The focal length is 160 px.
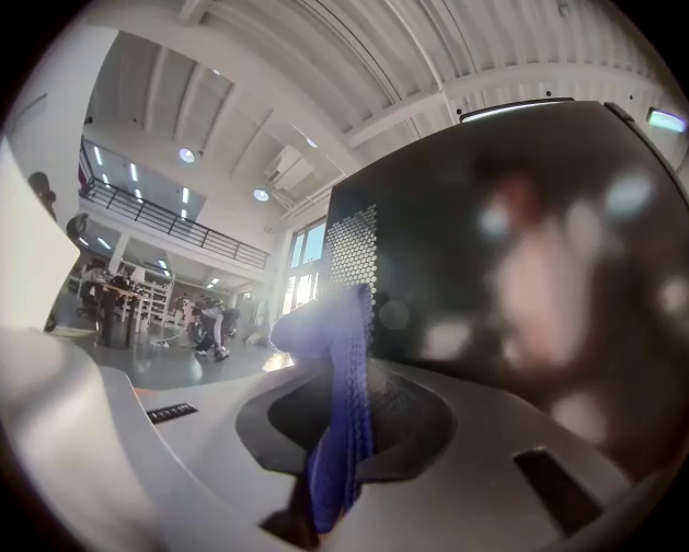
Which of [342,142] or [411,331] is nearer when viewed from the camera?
[411,331]

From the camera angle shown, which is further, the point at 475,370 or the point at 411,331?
the point at 411,331

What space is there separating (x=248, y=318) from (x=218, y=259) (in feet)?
8.225

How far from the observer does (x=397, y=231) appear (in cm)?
11.4

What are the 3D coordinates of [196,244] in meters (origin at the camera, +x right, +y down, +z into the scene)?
(-5.075, -1.077, 4.586)

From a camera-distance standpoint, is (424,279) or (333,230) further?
(333,230)

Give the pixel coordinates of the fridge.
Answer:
[519, 268]

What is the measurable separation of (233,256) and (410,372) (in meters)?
6.977

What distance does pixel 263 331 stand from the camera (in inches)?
212.51

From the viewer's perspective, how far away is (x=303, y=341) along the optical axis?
0.097 metres

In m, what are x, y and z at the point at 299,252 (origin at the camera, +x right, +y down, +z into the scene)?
(-1.724, -0.904, 6.228)

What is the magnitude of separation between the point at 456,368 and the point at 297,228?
720.6 centimetres

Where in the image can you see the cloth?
(341, 410)

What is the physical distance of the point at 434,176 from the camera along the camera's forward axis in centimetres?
10.5

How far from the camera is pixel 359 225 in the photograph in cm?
14.3

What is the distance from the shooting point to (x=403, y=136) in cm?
138.6

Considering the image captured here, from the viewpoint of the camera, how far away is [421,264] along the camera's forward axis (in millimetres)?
96

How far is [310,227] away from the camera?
247.88 inches

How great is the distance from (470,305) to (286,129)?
5.754 metres
